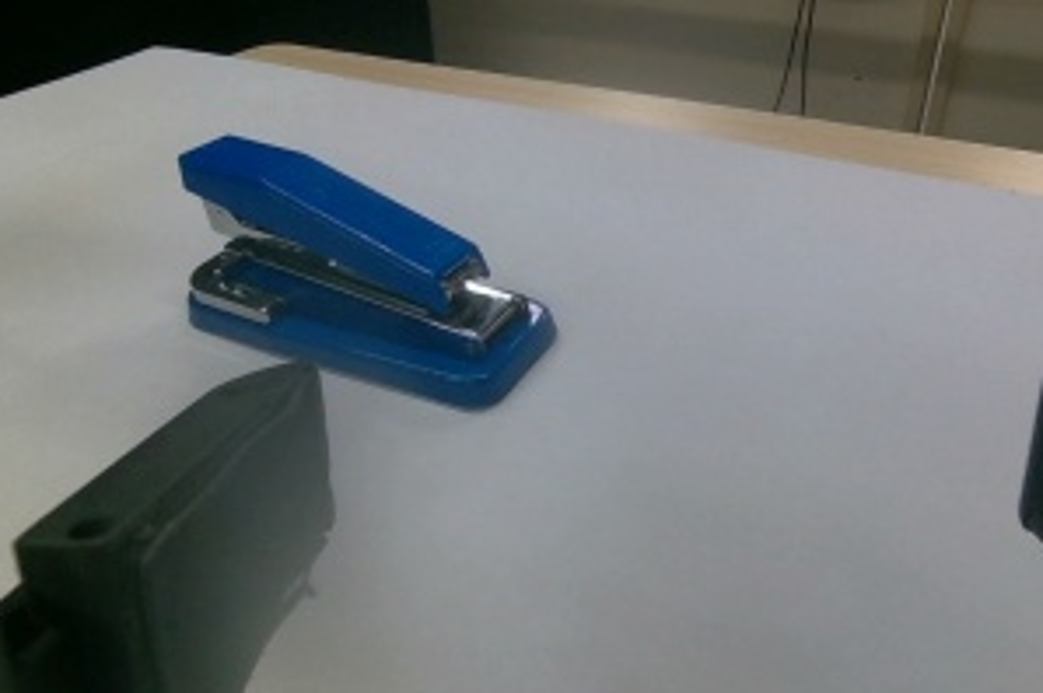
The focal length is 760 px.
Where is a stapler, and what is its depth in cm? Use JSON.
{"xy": [344, 285], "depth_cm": 24.8}
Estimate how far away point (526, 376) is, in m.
0.243
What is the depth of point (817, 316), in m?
0.263
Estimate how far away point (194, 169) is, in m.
0.251
